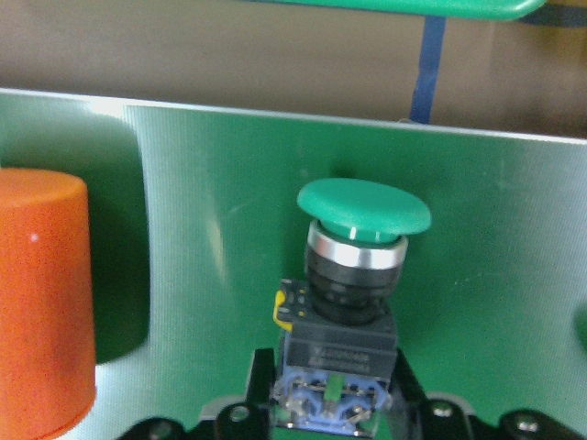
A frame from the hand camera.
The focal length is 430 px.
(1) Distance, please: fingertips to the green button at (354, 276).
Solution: Around 5.4 centimetres
